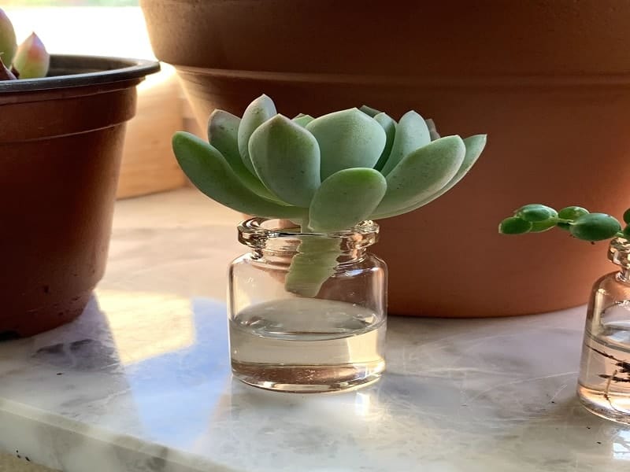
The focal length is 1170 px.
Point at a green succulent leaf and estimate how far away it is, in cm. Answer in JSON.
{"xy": [223, 178], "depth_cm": 27.6}
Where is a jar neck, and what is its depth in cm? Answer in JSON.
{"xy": [297, 241], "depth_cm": 28.8}
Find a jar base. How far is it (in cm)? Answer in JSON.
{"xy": [309, 376], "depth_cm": 29.1}
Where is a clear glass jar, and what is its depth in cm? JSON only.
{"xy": [306, 307], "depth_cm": 29.3}
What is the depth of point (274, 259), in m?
0.294
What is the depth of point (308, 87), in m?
0.307
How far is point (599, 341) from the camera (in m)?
0.279
